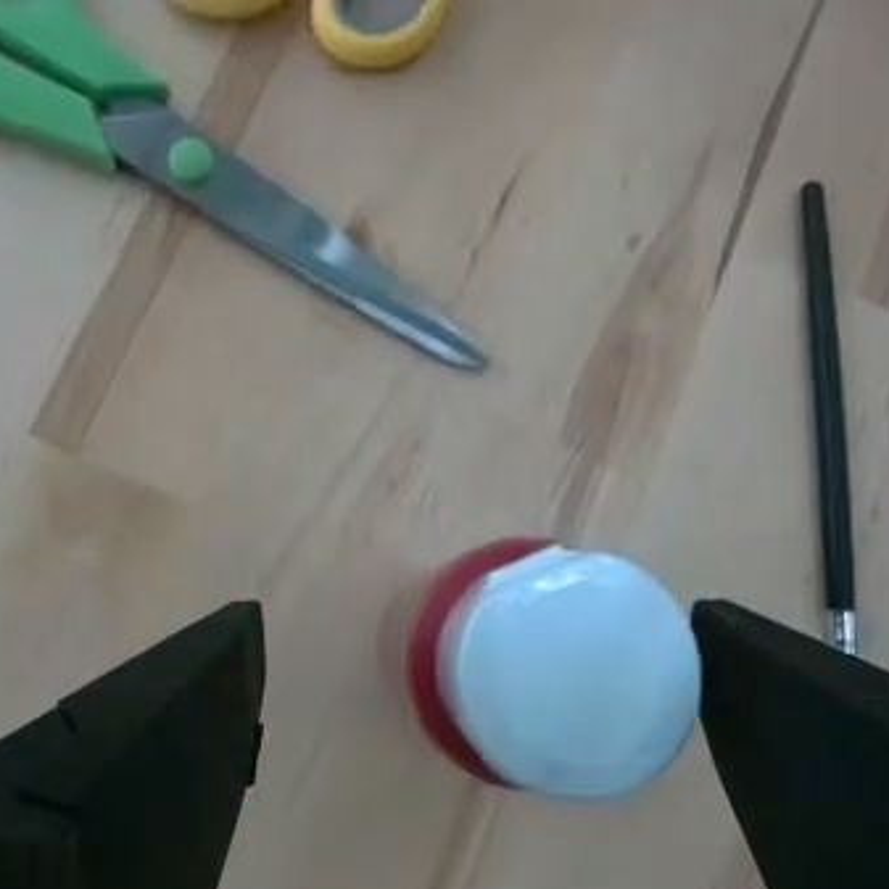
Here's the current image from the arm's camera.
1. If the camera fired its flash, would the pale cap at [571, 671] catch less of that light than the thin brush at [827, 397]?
no
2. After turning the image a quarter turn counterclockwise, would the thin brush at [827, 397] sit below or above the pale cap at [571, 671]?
above
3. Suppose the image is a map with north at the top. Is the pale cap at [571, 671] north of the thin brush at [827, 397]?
no
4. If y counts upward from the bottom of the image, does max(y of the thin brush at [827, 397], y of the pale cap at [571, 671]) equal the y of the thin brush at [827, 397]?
yes
